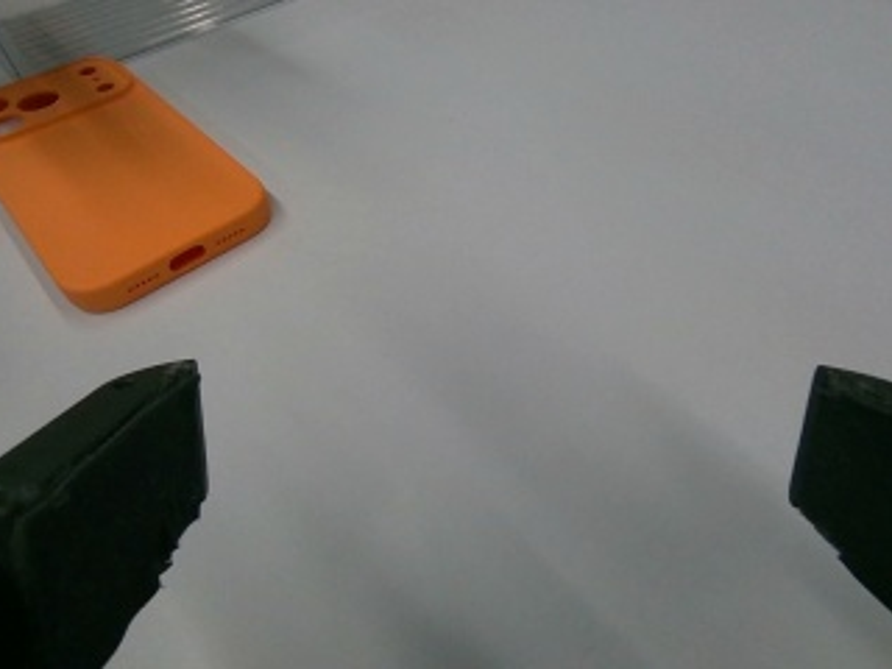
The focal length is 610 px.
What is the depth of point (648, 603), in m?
0.133
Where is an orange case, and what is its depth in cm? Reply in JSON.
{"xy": [132, 202], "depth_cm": 21.7}
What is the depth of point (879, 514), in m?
0.074
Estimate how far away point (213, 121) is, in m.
0.270
